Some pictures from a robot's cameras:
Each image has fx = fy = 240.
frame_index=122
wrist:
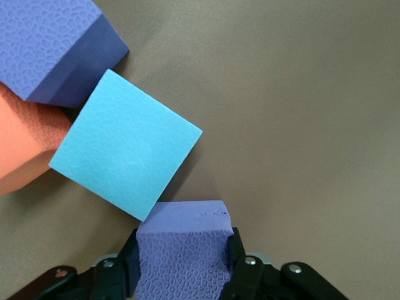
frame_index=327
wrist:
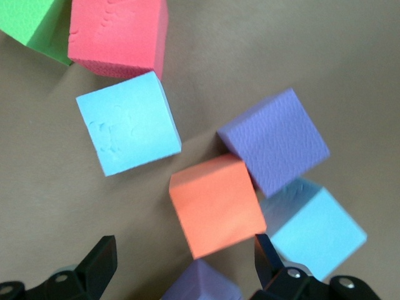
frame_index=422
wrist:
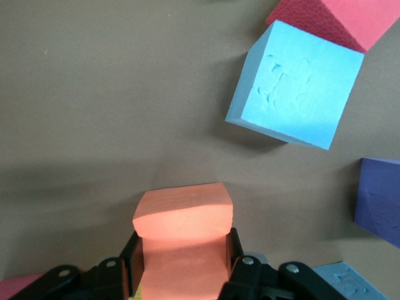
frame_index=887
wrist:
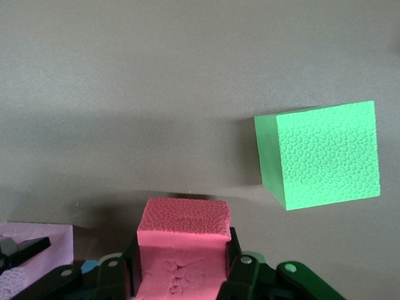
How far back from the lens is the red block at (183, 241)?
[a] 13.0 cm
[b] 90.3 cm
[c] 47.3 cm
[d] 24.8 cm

[a]

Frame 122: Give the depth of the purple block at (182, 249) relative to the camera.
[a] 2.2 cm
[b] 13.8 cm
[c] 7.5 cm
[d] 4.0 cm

[b]

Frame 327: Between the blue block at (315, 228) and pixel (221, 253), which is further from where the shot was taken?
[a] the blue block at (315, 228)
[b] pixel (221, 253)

[b]

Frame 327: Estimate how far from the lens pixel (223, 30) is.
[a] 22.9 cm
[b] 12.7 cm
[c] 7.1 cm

[a]

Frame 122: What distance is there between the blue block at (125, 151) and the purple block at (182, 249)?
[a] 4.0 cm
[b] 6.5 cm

[b]

